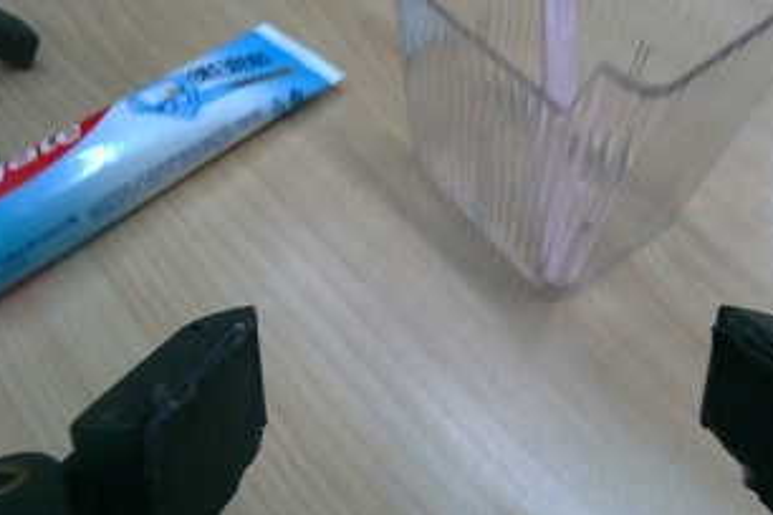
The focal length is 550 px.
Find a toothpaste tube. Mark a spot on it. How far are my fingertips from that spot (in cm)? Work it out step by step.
Where the fingertips would meet: at (479, 334), depth ≈ 11.2 cm
Toothpaste tube: at (21, 213), depth ≈ 19.8 cm
Ahead = object depth - fingertip depth = 19.8 - 11.2 = 8.6 cm
Right of the fingertips ≈ -15.9 cm
Down from the fingertips ≈ -3.9 cm
Total distance = √(ahead² + right² + down²) = √(8.6² + (-15.9)² + (-3.9)²) = 18.5 cm
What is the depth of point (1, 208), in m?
0.195
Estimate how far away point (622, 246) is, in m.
0.209
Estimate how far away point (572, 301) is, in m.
0.216
